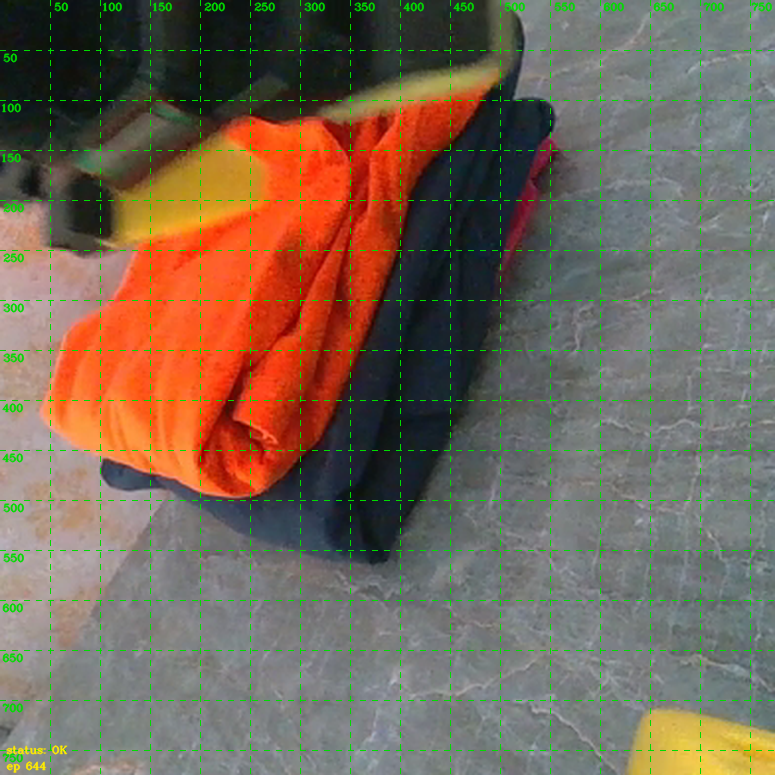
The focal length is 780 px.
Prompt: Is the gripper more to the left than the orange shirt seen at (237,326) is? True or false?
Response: false

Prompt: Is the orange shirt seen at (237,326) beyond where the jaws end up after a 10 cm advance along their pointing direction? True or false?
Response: true

